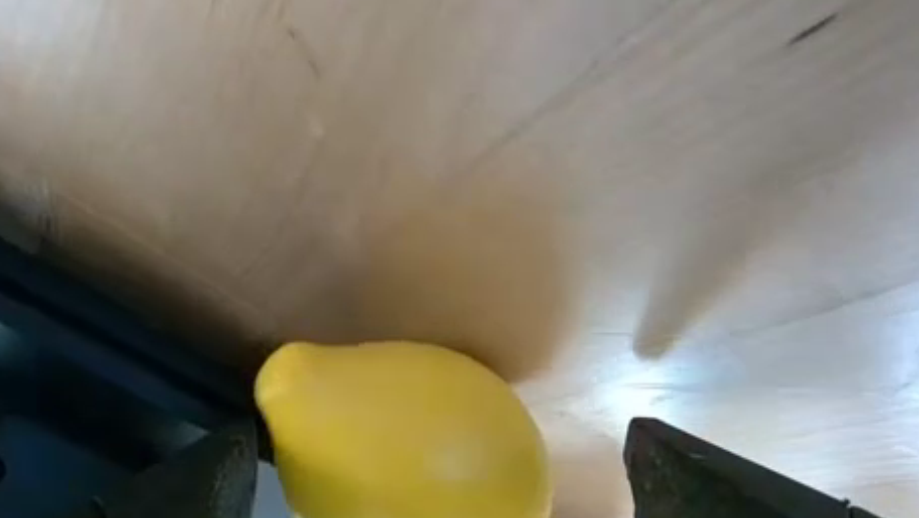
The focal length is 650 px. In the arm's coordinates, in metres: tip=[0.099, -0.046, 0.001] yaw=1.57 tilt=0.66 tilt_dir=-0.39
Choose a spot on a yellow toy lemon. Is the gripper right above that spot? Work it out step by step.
Yellow toy lemon: pixel (410, 456)
Spot straight below the gripper: (425, 446)
Gap right in the image ≈ -0.002 m
Gap up in the image ≈ 0.007 m
Image right, in the arm's axes = (cos(yaw), sin(yaw)) = (cos(1.57), sin(1.57)) = (0.001, 1.000)
Image up, in the arm's axes = (-sin(yaw), cos(yaw)) = (-1.000, 0.001)
Move = gap right × image right + gap up × image up = -0.002 × (0.001, 1.000) + 0.007 × (-1.000, 0.001) = (-0.007, -0.002) m
Target = tip + move = (0.099, -0.046) + (-0.007, -0.002) = (0.092, -0.048) m
Distance to move = √((-0.007)² + (-0.002)²) = 0.007 m
Lined up (within 0.02 m)? 0.007 < 0.02, so yes
